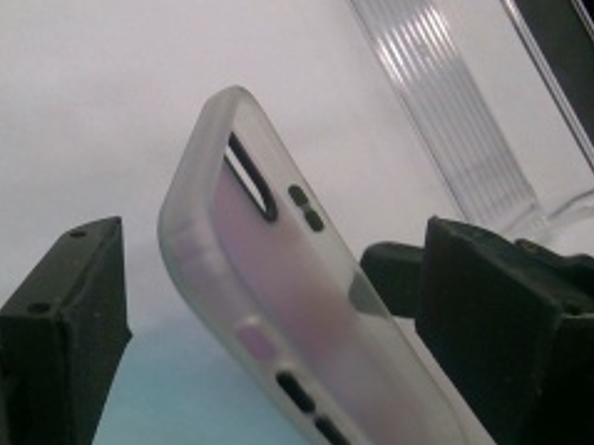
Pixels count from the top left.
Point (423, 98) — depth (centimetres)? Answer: 34.4 centimetres
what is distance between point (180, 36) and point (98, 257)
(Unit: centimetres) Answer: 17.8 centimetres
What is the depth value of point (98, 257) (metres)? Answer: 0.083 metres
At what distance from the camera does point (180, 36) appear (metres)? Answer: 0.237 metres
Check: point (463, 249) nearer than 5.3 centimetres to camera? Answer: No
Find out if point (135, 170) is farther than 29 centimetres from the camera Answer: No
